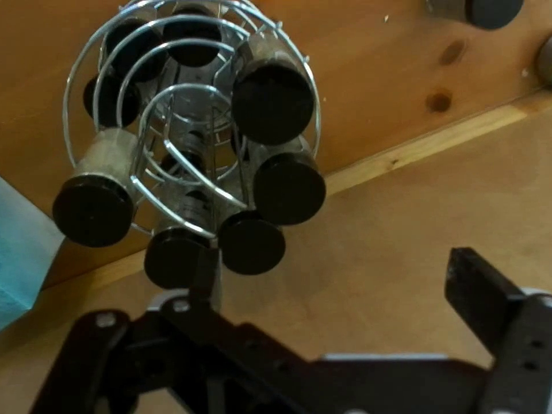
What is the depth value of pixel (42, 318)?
0.477 m, roughly.
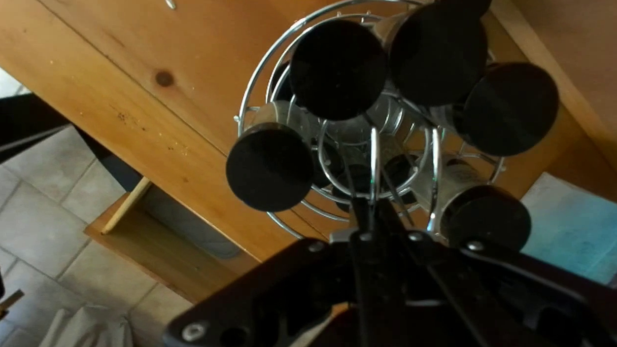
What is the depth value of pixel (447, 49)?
0.157 m, roughly.
